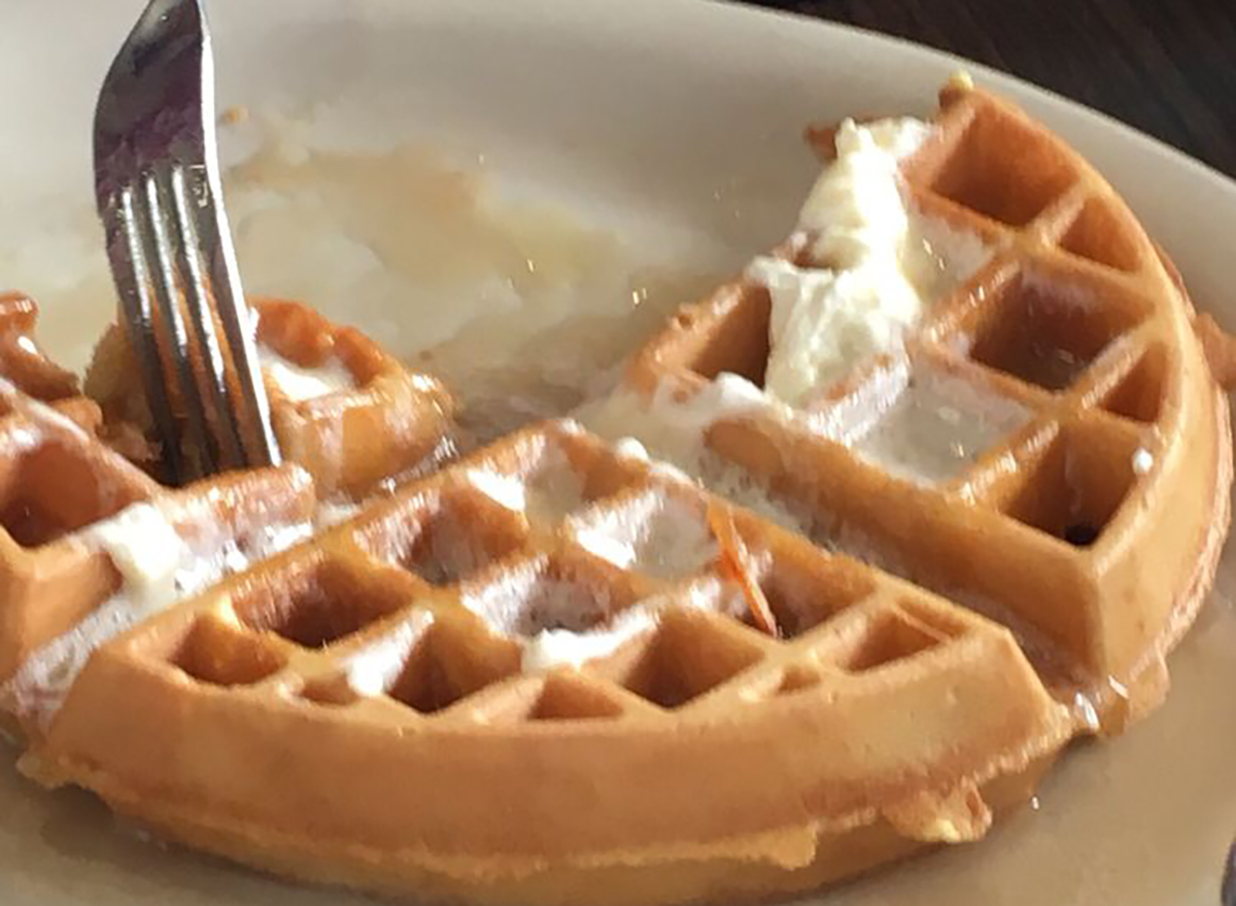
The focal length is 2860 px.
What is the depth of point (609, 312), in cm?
45.0
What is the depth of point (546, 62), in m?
0.488
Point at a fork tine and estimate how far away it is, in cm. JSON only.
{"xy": [173, 315], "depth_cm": 39.2}
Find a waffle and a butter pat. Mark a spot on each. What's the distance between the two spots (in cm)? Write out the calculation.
Waffle: at (311, 409), depth ~ 39.3 cm
Butter pat: at (858, 265), depth ~ 41.3 cm
Gap across the image ~ 8.0 cm
Depth gap = 41.3 - 39.3 = 2.0 cm
Straight-line distance = sqrt(gap across the image**2 + depth gap**2) = sqrt(8.0**2 + 2.0**2) = 8.2 cm
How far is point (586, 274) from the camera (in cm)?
45.7
